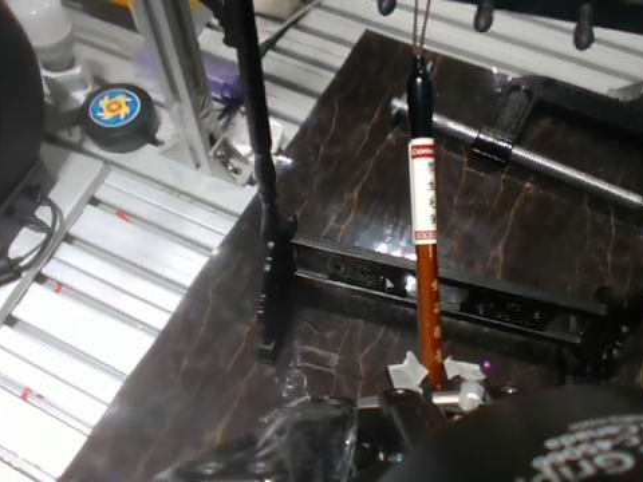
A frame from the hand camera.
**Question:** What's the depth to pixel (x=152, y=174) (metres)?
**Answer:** About 0.617 m

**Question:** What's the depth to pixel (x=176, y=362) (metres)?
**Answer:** About 0.509 m

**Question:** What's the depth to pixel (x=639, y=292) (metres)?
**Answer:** About 0.371 m

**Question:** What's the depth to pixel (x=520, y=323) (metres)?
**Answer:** About 0.438 m

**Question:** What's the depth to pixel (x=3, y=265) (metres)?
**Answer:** About 0.533 m

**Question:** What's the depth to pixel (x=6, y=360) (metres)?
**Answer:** About 0.514 m

